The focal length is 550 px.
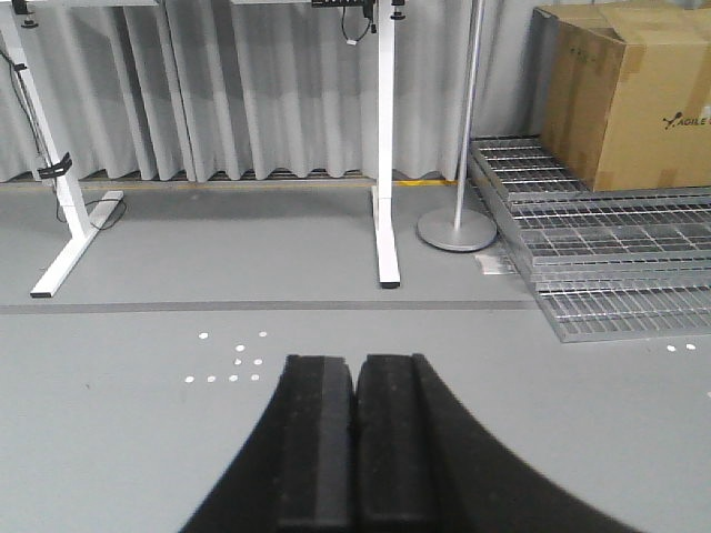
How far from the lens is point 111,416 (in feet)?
4.12

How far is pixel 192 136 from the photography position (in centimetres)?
213.7

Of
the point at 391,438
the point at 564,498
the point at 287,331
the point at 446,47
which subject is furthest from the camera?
the point at 446,47

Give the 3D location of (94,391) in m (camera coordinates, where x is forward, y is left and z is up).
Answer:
(1.323, 0.614, -0.340)

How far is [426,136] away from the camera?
2.22 m

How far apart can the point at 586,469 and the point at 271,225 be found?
1283mm

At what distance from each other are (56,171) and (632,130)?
175.0 cm

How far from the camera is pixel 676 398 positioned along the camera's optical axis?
1265mm

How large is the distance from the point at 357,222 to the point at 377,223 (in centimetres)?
10.2

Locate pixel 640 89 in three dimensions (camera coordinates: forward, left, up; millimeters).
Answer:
(1562, -807, 449)

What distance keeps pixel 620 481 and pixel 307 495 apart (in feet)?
3.97

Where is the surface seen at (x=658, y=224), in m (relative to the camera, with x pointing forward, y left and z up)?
(1.673, -0.917, 0.072)

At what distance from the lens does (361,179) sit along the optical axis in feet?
7.46

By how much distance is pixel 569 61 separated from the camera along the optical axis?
1811mm

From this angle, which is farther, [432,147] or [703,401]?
[432,147]

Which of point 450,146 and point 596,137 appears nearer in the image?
point 596,137

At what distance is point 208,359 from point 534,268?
0.93m

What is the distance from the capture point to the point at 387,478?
91mm

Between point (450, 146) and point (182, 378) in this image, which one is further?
point (450, 146)

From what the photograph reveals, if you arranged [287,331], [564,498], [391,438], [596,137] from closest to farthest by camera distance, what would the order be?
1. [564,498]
2. [391,438]
3. [287,331]
4. [596,137]

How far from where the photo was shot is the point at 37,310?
159.7 centimetres

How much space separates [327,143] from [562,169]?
35.31 inches

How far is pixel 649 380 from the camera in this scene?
1.31 metres
